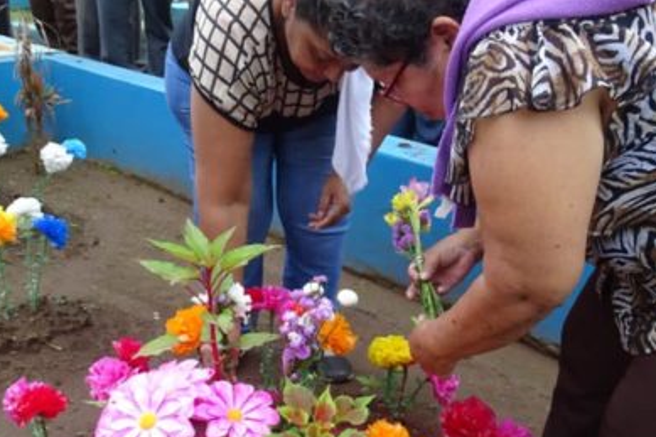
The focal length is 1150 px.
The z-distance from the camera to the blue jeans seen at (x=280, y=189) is 1.98 meters.
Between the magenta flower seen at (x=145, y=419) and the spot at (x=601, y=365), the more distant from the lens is the spot at (x=601, y=365).
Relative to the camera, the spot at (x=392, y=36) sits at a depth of 1.21 meters.
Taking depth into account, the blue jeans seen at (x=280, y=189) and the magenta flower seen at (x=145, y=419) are 0.79 meters apart.
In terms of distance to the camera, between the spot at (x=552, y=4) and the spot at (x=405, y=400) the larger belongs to the spot at (x=405, y=400).
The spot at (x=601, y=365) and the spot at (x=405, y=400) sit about 0.38 meters from each other.
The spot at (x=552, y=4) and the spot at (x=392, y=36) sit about 0.18 meters from each other.
